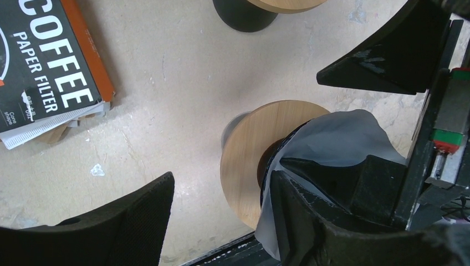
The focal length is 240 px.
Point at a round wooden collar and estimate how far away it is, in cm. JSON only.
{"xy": [266, 126], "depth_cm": 19.2}
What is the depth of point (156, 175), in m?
0.323
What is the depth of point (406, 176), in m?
0.080
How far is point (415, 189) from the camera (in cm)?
7.8
